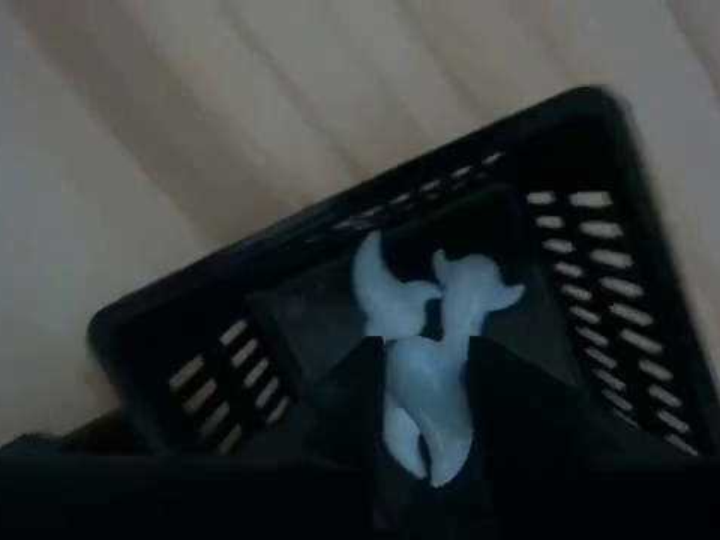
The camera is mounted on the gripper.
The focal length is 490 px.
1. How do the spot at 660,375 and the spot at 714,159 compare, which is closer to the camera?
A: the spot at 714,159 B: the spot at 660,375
B
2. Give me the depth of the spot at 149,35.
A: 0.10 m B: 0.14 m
B
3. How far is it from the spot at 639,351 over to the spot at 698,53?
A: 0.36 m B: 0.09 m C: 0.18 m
B
